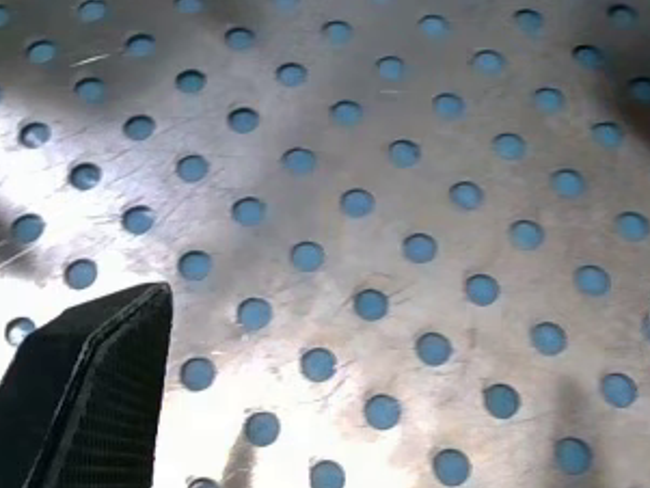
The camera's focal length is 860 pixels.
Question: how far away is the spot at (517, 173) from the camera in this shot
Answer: 170 mm, roughly.

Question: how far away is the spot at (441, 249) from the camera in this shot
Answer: 162 mm, roughly.

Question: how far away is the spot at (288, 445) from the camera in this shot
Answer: 145 mm, roughly.

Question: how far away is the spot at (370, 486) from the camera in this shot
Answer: 142 mm, roughly.

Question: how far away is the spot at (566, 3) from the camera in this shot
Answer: 189 mm, roughly.

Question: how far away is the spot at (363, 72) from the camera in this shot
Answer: 180 mm, roughly.

